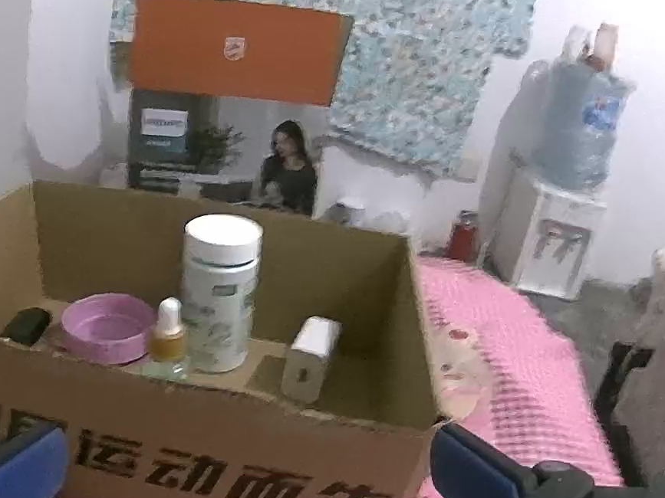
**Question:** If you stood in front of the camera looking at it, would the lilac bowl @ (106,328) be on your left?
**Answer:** No.

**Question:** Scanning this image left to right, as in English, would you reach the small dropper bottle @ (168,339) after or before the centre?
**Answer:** Before.

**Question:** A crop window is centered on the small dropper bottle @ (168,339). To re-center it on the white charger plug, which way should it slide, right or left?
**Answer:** Right.

